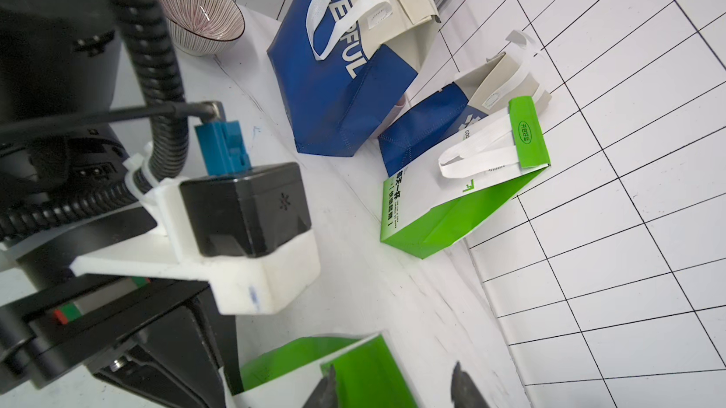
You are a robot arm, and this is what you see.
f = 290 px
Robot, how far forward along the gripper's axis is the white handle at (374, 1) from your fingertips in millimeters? 345
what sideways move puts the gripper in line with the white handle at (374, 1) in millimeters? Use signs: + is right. -25
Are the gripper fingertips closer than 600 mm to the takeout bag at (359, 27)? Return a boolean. True
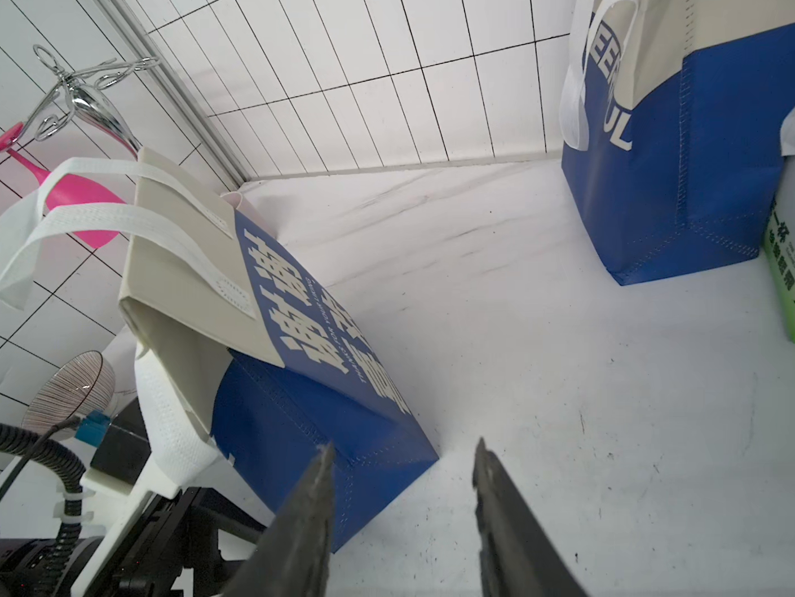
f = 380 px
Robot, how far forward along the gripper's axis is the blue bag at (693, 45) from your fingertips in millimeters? 193
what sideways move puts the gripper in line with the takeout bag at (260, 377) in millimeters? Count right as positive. -78
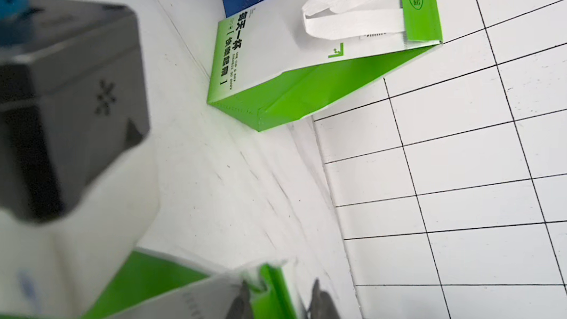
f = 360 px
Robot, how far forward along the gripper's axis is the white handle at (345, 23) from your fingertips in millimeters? 285
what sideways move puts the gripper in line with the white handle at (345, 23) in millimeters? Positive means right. 61
